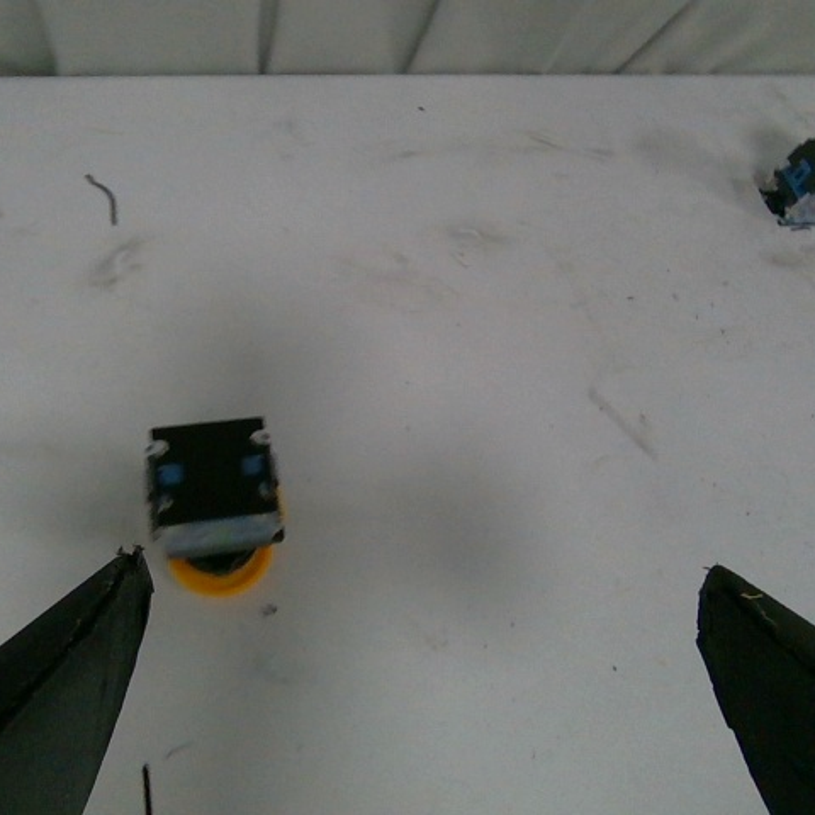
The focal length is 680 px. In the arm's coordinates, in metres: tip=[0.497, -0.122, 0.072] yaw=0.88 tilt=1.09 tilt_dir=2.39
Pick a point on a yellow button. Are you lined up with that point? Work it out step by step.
Yellow button: pixel (213, 496)
Where the gripper would land if it went straight down: (316, 714)
Gap right in the image ~ -0.037 m
Gap up in the image ~ 0.043 m
Image right, in the arm's axes = (cos(yaw), sin(yaw)) = (cos(0.88), sin(0.88)) = (0.637, 0.771)
Image up, in the arm's axes = (-sin(yaw), cos(yaw)) = (-0.771, 0.637)
Move = gap right * image right + gap up * image up = -0.037 * (0.637, 0.771) + 0.043 * (-0.771, 0.637) = (-0.057, -0.001) m
New position = tip + move = (0.497, -0.122) + (-0.057, -0.001) = (0.440, -0.123) m
Distance to move = sqrt((-0.057)**2 + (-0.001)**2) = 0.057 m
Lined up (within 0.02 m)? 0.057 >= 0.02, so no
